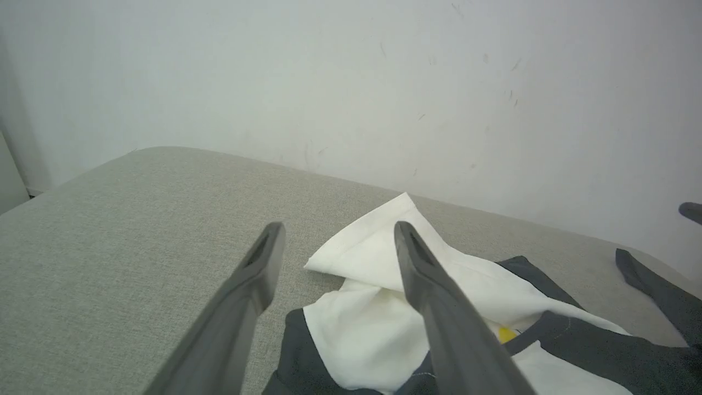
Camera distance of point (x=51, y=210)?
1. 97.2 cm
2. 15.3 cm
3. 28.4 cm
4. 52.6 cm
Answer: 3
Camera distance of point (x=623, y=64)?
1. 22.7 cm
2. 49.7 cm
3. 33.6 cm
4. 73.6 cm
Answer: 2
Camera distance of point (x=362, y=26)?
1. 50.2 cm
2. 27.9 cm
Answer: 1
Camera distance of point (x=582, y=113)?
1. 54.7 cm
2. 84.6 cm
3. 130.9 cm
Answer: 1
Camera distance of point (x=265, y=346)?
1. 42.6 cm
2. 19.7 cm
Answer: 2
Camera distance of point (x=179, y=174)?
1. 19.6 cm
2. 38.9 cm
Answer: 2
